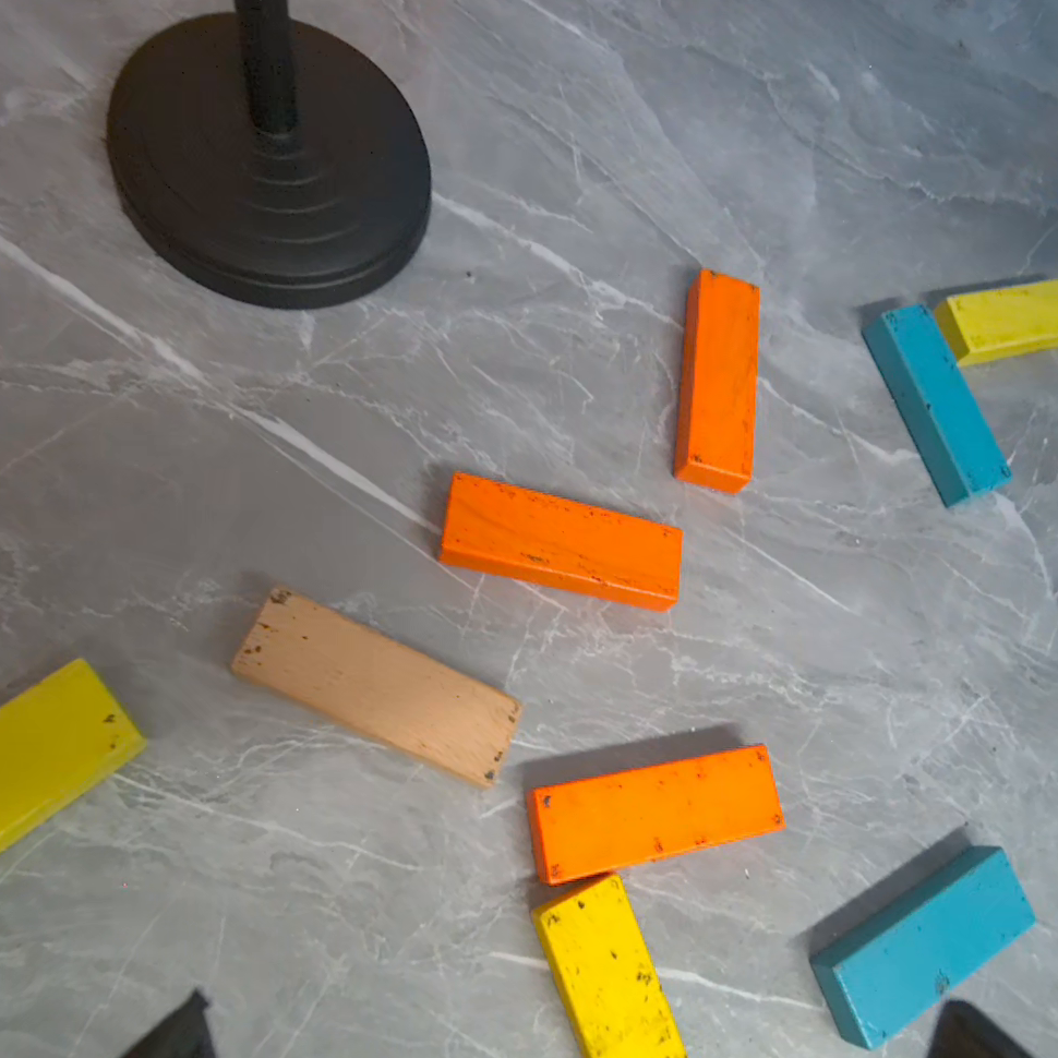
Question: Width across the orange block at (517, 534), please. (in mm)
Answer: Close to 31 millimeters.

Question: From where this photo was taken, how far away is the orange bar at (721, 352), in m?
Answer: Estimated at 0.307 meters.

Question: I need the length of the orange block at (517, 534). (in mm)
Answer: 87 millimeters or so.

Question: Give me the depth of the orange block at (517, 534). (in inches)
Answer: Around 10.3 inches.

